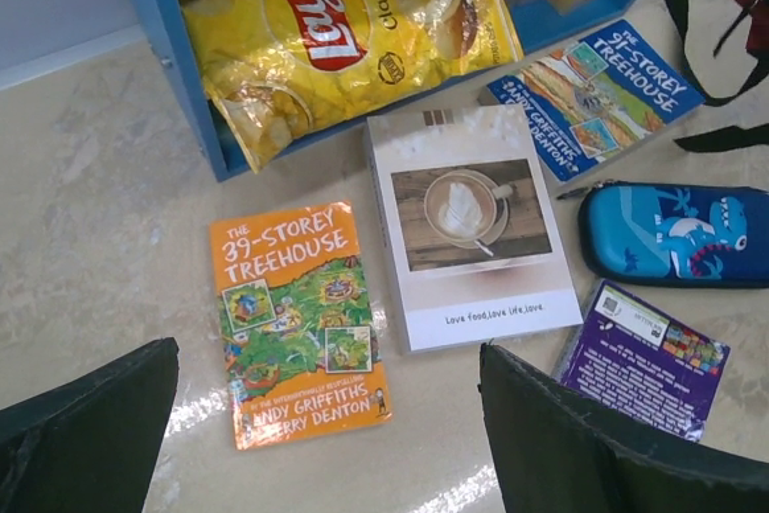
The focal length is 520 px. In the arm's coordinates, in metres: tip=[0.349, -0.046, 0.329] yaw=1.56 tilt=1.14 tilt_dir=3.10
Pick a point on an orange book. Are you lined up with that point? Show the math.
Orange book: at (300, 328)
Where the gripper would land if it went straight down: (317, 398)
Offset right in the image: about -0.016 m
Offset up in the image: about 0.058 m
Image right, in the arm's axes = (cos(yaw), sin(yaw)) = (cos(1.56), sin(1.56)) = (0.011, 1.000)
Image up, in the arm's axes = (-sin(yaw), cos(yaw)) = (-1.000, 0.011)
Move = offset right * image right + offset up * image up = -0.016 * (0.011, 1.000) + 0.058 * (-1.000, 0.011) = (-0.058, -0.015) m
New position = tip + move = (0.349, -0.046) + (-0.058, -0.015) = (0.291, -0.061) m
Length of the move = sqrt((-0.058)^2 + (-0.015)^2) = 0.060 m
Lined up (within 0.02 m)? 0.060 >= 0.02, so no
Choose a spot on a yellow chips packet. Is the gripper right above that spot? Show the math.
Yellow chips packet: at (332, 36)
Where the gripper would land if it went straight down: (317, 398)
Offset right in the image: about 0.004 m
Offset up in the image: about 0.243 m
Image right, in the arm's axes = (cos(yaw), sin(yaw)) = (cos(1.56), sin(1.56)) = (0.011, 1.000)
Image up, in the arm's axes = (-sin(yaw), cos(yaw)) = (-1.000, 0.011)
Move = offset right * image right + offset up * image up = 0.004 * (0.011, 1.000) + 0.243 * (-1.000, 0.011) = (-0.243, 0.007) m
New position = tip + move = (0.349, -0.046) + (-0.243, 0.007) = (0.106, -0.039) m
Length of the move = sqrt((-0.243)^2 + 0.007^2) = 0.243 m
Lined up (within 0.02 m)? 0.243 >= 0.02, so no
